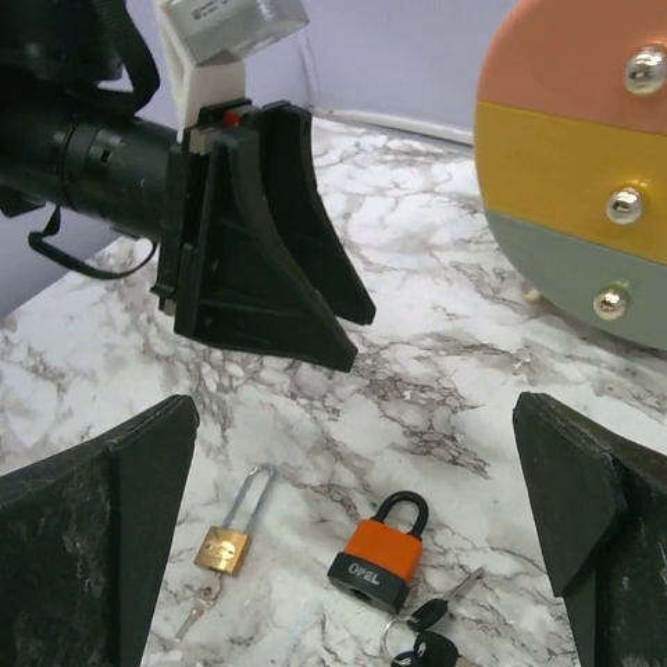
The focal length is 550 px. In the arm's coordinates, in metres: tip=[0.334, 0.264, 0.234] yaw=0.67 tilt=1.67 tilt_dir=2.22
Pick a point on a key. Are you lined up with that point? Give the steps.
Key: at (425, 617)
Spot straight below the gripper: (445, 635)
Gap right in the picture ≈ -0.010 m
Gap up in the picture ≈ 0.009 m
Picture right, in the arm's axes = (cos(yaw), sin(yaw)) = (cos(0.67), sin(0.67)) = (0.784, 0.621)
Picture up, in the arm's axes = (-sin(yaw), cos(yaw)) = (-0.621, 0.784)
Move = gap right × picture right + gap up × picture up = -0.010 × (0.784, 0.621) + 0.009 × (-0.621, 0.784) = (-0.013, 0.001) m
Goal = tip + move = (0.334, 0.264) + (-0.013, 0.001) = (0.321, 0.265) m
Distance to move = √((-0.013)² + 0.001²) = 0.013 m
Lined up (within 0.02 m)? 0.013 < 0.02, so yes
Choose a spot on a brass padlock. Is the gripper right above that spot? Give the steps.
Brass padlock: at (221, 552)
Spot straight below the gripper: (445, 635)
Gap right in the picture ≈ -0.139 m
Gap up in the picture ≈ 0.061 m
Picture right, in the arm's axes = (cos(yaw), sin(yaw)) = (cos(0.67), sin(0.67)) = (0.784, 0.621)
Picture up, in the arm's axes = (-sin(yaw), cos(yaw)) = (-0.621, 0.784)
Move = gap right × picture right + gap up × picture up = -0.139 × (0.784, 0.621) + 0.061 × (-0.621, 0.784) = (-0.147, -0.038) m
Goal = tip + move = (0.334, 0.264) + (-0.147, -0.038) = (0.187, 0.226) m
Distance to move = √((-0.147)² + (-0.038)²) = 0.152 m
Lined up (within 0.02 m)? 0.152 ≥ 0.02, so no
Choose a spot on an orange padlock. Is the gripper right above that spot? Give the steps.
Orange padlock: at (375, 566)
Spot straight below the gripper: (445, 635)
Gap right in the picture ≈ -0.035 m
Gap up in the picture ≈ 0.037 m
Picture right, in the arm's axes = (cos(yaw), sin(yaw)) = (cos(0.67), sin(0.67)) = (0.784, 0.621)
Picture up, in the arm's axes = (-sin(yaw), cos(yaw)) = (-0.621, 0.784)
Move = gap right × picture right + gap up × picture up = -0.035 × (0.784, 0.621) + 0.037 × (-0.621, 0.784) = (-0.050, 0.007) m
Goal = tip + move = (0.334, 0.264) + (-0.050, 0.007) = (0.284, 0.271) m
Distance to move = √((-0.050)² + 0.007²) = 0.050 m
Lined up (within 0.02 m)? 0.050 ≥ 0.02, so no
